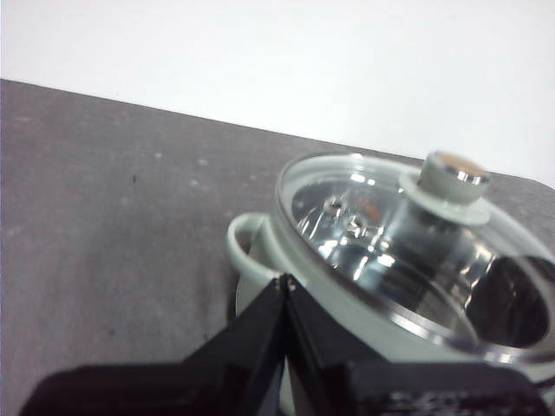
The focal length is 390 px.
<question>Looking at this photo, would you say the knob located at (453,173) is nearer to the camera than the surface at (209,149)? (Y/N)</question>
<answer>Y</answer>
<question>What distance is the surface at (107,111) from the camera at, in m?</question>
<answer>approximately 0.666 m</answer>
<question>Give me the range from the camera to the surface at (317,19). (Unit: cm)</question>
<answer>approximately 71.9 cm</answer>
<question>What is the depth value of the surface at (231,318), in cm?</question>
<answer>approximately 36.1 cm</answer>
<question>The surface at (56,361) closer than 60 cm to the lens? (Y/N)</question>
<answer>Y</answer>
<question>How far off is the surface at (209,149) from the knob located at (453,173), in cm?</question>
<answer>approximately 45.8 cm</answer>
